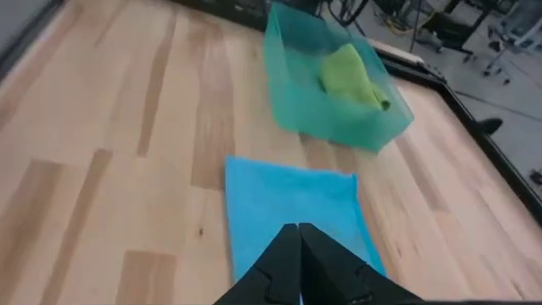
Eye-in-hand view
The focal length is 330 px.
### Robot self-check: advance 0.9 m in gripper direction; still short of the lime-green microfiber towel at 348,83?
no

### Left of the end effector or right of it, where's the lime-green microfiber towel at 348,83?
Looks like right.

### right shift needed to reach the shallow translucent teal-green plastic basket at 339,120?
yes

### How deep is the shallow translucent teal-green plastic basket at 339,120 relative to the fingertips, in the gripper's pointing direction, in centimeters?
Around 33.9 cm to go.

